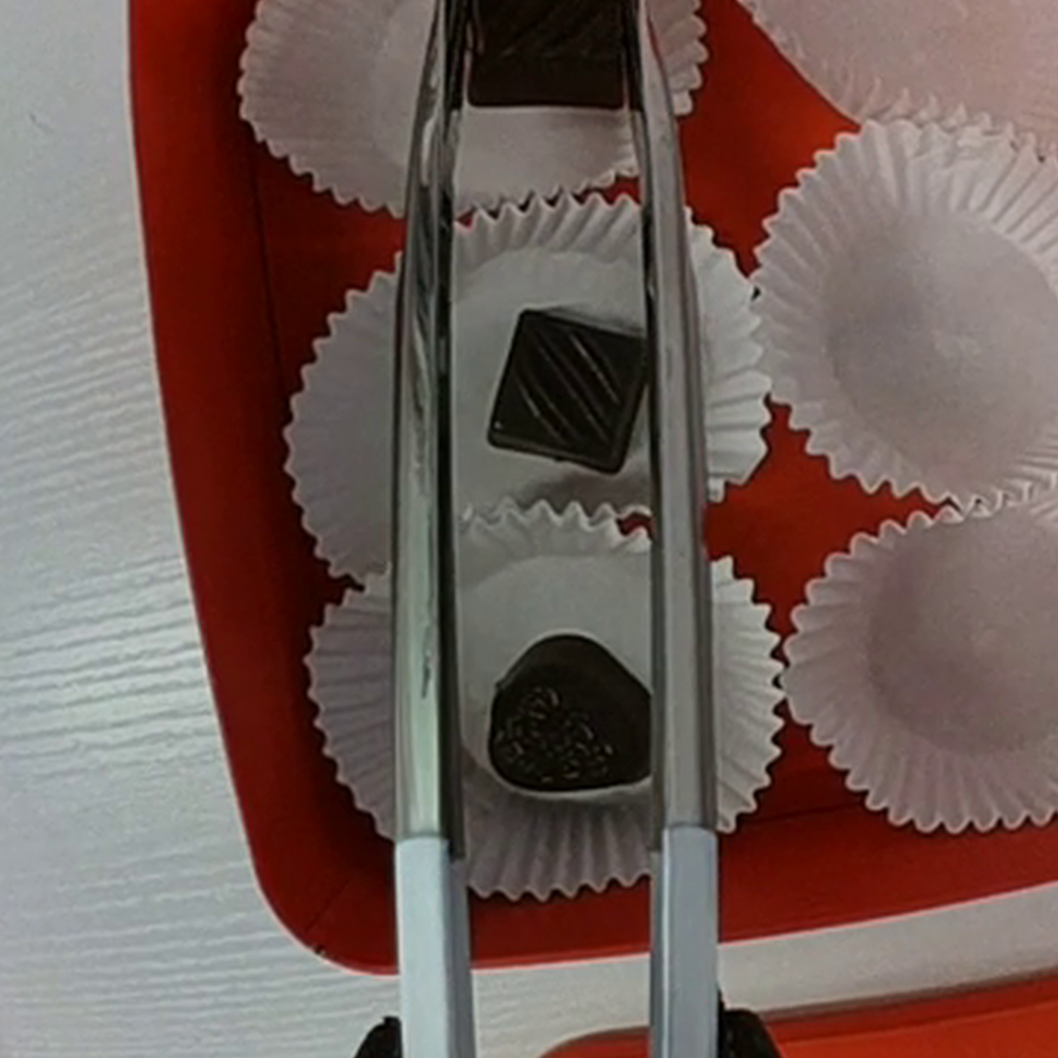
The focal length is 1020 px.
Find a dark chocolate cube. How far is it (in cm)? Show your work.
Location: (568, 400)
Endpoints: (553, 455), (589, 324)
Size in pixels = sqrt((589 - 553)^2 + (455 - 324)^2) = 136 px
Real size: about 2.4 cm
Distance = focal length * real size / size in pixels = 1020 * 2.4 / 136 = 18.0 cm
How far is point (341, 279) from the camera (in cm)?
19.5
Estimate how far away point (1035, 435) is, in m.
0.171
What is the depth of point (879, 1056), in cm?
19.9
